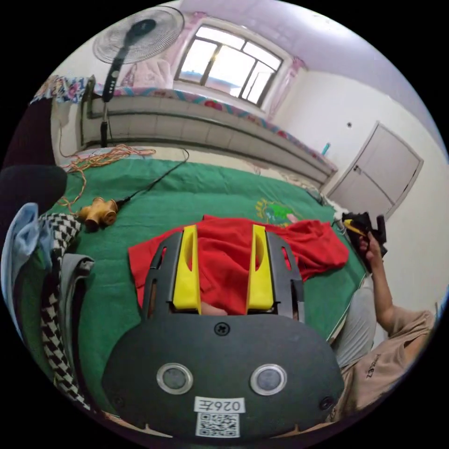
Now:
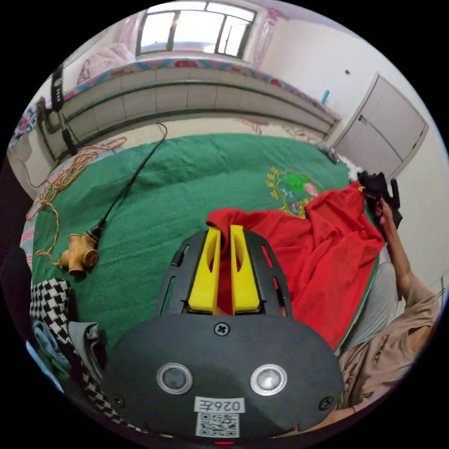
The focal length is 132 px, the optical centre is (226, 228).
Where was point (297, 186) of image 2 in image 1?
[280, 214]
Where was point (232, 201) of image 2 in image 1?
[226, 211]
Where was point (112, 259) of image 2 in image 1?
[127, 223]
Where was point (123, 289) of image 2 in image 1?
[128, 245]
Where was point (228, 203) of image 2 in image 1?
[223, 212]
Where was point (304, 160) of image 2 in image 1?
[291, 198]
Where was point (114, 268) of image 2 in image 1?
[126, 229]
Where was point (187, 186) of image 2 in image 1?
[195, 195]
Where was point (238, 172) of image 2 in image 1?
[235, 196]
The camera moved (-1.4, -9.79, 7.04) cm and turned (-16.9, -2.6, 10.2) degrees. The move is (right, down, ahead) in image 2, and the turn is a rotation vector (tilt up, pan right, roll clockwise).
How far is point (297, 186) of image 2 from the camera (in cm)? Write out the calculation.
Match in image 1: (280, 214)
Lens distortion: too large to triangulate
Depth by eye ≈ 35.3 cm
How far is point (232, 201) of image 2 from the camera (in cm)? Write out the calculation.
Match in image 1: (226, 211)
Lens distortion: small
Corrected for the turn = (226, 211) rotated by (16.9, 2.6, -10.2) degrees = (225, 169)
Parallax in y = 169 - 201 = -32 px
Pixels from centre = 169 - 228 = -59 px
Depth = (focal length · move down - pixels from centre · move ahead) / parallax = (132 · (-9.79) - (-59) · 7.04) / (-32) = (-1292.28 - (-415.36)) / (-32) = -876.92 / (-32) = 27.4 cm
